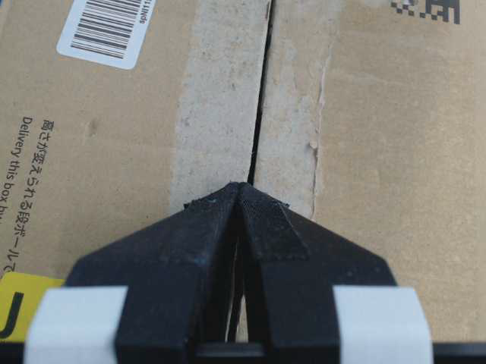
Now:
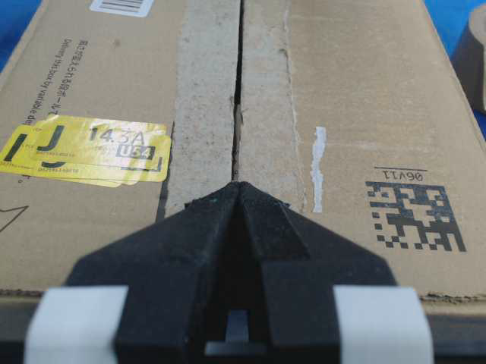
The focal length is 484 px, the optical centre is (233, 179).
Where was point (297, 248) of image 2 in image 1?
on the gripper
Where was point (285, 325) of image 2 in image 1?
on the gripper
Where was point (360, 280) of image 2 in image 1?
on the gripper
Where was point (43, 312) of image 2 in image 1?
on the gripper
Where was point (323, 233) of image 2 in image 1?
on the gripper
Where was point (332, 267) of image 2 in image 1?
on the gripper
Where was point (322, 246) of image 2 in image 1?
on the gripper
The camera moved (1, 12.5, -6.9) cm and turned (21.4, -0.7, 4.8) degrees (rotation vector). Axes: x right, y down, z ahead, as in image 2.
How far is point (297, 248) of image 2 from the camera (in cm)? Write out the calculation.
Same point in image 1: it moves with the camera, so can't triangulate
Depth ~ 8.5 cm
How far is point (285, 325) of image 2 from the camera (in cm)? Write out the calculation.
Same point in image 1: it moves with the camera, so can't triangulate
Depth ~ 6.5 cm
